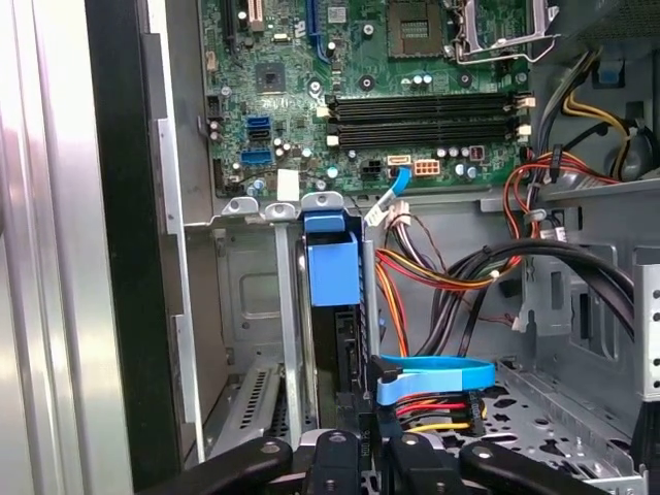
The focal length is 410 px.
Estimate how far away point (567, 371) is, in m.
0.297
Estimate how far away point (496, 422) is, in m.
0.256
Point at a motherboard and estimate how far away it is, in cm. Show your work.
Location: (337, 92)
Endpoints: (206, 99), (529, 99)
Size in the image = 529 - 206 = 323 px
Actual size ≈ 24.1 cm
Depth = focal length × actual size / size in the image = 410 × 24.1 / 323 = 30.6 cm
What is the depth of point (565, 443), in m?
0.227
